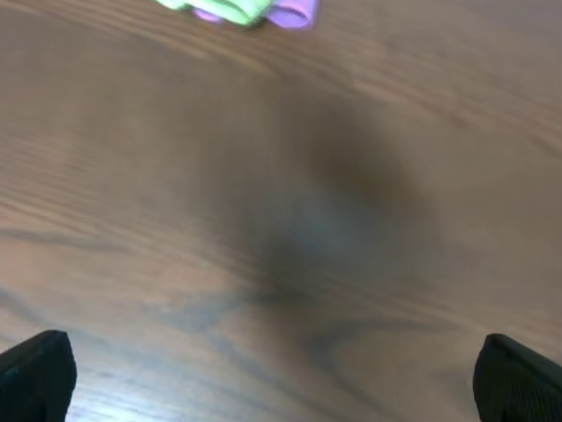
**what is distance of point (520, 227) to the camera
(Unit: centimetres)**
About 37.9 cm.

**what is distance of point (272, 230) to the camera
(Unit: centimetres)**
About 34.6 cm.

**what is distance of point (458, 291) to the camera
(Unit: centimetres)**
About 35.4 cm.

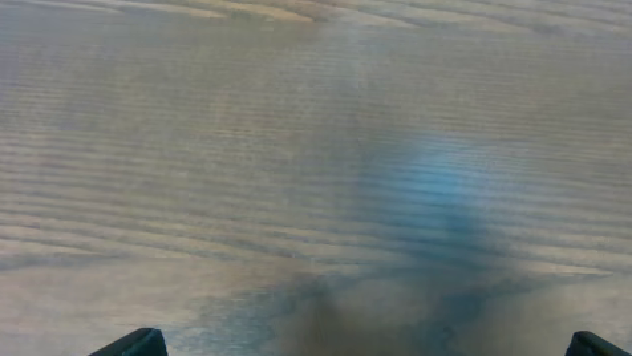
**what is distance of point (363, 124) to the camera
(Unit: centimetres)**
About 26.4 cm.

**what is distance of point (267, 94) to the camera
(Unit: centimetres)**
About 27.9 cm.

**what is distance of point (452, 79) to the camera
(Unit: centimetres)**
About 27.8 cm.

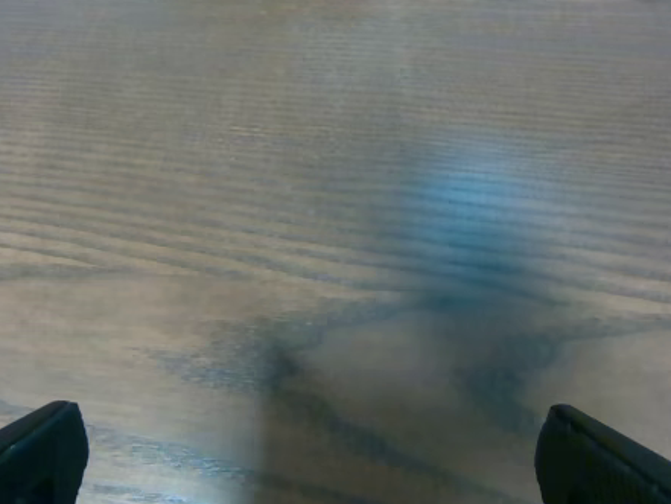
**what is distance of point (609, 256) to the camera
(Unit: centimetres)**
About 21.2 cm.

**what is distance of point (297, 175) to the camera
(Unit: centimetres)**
About 23.3 cm.

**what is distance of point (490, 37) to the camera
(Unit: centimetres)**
About 26.7 cm.

